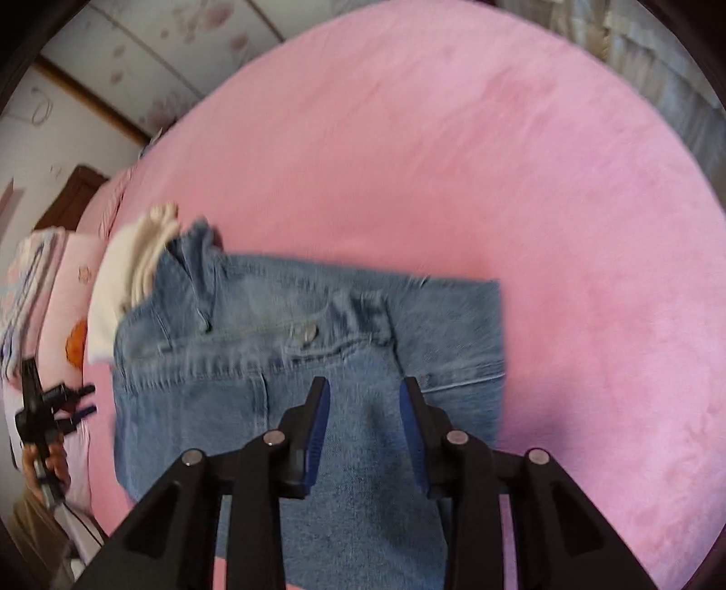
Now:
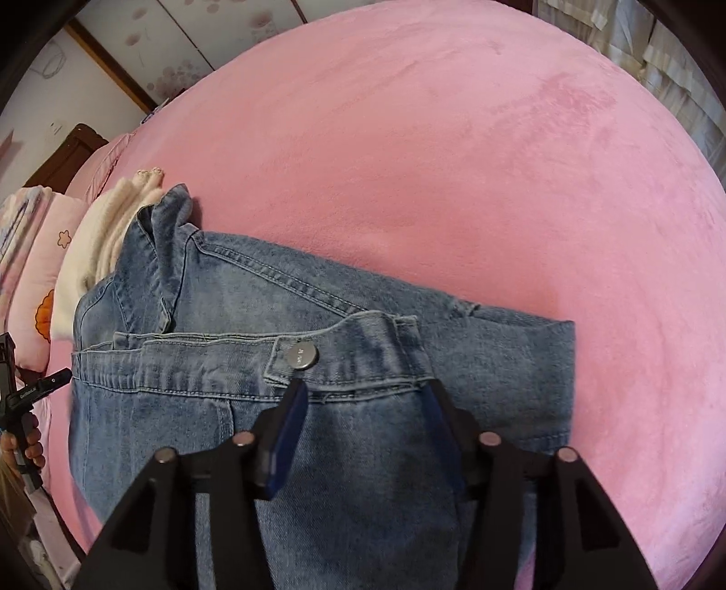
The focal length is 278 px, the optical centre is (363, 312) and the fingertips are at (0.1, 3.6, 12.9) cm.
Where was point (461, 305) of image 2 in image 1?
[416, 279]
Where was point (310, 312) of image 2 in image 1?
[313, 301]
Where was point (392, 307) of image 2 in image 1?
[368, 287]
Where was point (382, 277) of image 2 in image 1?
[360, 268]
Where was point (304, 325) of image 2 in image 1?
[310, 310]
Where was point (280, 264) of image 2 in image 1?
[289, 270]
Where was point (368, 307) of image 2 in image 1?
[351, 289]
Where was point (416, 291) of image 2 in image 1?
[384, 274]
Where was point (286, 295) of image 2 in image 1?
[295, 291]
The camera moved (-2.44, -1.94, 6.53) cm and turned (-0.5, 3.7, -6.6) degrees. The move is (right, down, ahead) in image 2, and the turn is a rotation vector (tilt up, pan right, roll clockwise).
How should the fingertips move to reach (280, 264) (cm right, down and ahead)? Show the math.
Match in image 1: (289, 270)
Lens distortion: small
Corrected for the turn = (289, 270) rotated by (0.5, -3.7, 6.6) degrees = (275, 257)
Disparity in y = 257 - 264 = -7 px, too small to triangulate
Depth: about 17.1 cm
Right of the camera: about -5.4 cm
Down from the camera: about -3.1 cm
Offset = (right, down, depth) - fingertips = (-5.4, -3.1, 17.1) - (0.1, 3.6, 12.9) = (-5.5, -6.7, 4.2) cm
Would the fingertips close on that exact spot? no
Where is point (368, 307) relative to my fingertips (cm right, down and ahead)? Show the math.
Match in image 1: (351, 289)
Lens distortion: small
Corrected for the turn = (351, 289) rotated by (0.5, -3.7, 6.6) degrees = (336, 284)
Disparity in x = 336 - 368 = -32 px
Pixels from centre = 336 - 363 = -27 px
Depth = (focal length * move right - pixels from centre * move ahead) / disparity = (278 * (-2.44) - (-27) * 6.53) / (-32) = (-678.32 - (-176.31)) / (-32) = -502.01 / (-32) = 15.7 cm
Right of the camera = (x - centre x) * depth / focal length = (368 - 363) * 15.7 / 278 = 0.3 cm
Down from the camera = (y - centre y) * depth / focal length = (307 - 312) * 15.7 / 278 = -0.3 cm
Offset = (right, down, depth) - fingertips = (0.3, -0.3, 15.7) - (0.1, 3.6, 12.9) = (0.2, -3.9, 2.8) cm
Would the fingertips close on that exact spot? no
